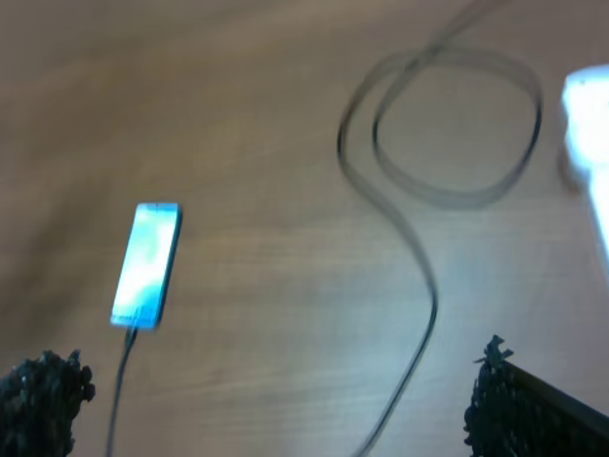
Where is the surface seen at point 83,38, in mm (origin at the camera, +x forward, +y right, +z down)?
(695, -390, -334)

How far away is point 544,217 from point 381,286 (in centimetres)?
17.1

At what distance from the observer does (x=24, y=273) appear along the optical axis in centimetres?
60.0

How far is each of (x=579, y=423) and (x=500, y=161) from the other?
1.390ft

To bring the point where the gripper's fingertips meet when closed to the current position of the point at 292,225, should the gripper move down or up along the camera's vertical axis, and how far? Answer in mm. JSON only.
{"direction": "up", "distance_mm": 38}

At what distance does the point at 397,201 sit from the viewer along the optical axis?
1.520 feet

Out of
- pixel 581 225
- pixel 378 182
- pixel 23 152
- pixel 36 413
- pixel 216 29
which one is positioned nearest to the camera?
pixel 36 413

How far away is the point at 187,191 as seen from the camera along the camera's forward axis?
555mm

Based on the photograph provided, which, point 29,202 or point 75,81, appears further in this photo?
point 75,81

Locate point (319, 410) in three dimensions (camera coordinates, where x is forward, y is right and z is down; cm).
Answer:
(41.6, 1.4, 18.3)

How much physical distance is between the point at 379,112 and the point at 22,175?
604mm

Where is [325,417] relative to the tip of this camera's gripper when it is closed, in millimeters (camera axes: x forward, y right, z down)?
(318, 26, 154)

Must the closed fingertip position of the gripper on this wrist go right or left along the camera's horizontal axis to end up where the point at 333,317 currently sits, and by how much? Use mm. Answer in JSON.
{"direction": "right", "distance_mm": 36}

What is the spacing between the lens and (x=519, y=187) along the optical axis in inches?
16.93

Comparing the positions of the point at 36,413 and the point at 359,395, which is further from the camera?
the point at 359,395

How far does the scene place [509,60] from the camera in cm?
47.9

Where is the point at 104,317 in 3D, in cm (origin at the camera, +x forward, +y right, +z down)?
(53.0, -26.6, 11.9)

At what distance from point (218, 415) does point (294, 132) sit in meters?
0.35

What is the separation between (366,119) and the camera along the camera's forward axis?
50.9 cm

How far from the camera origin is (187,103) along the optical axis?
2.003 ft

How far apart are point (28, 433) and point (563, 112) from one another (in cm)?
51.2

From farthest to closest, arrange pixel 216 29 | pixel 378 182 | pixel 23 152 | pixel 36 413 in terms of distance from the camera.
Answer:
pixel 23 152
pixel 216 29
pixel 378 182
pixel 36 413

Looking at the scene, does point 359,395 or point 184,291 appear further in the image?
point 184,291

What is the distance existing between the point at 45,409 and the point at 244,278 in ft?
1.34

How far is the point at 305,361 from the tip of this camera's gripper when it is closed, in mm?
357

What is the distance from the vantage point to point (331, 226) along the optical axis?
0.48 metres

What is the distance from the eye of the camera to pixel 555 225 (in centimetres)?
40.9
